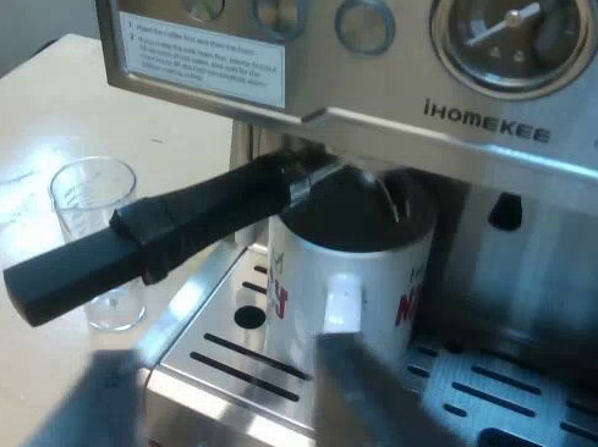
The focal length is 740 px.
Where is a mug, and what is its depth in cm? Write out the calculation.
Location: (360, 286)
Endpoints: (268, 273), (424, 277)
Apparent size = √((424 − 268)² + (277 − 273)²) = 156 px
True size ≈ 7.6 cm
Distance from the camera = focal length × true size ÷ apparent size = 740 × 7.6 ÷ 156 = 36.1 cm
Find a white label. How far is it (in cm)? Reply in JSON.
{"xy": [208, 60], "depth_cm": 27.7}
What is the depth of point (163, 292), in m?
0.531
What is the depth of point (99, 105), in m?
0.726
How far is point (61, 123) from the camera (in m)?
0.703
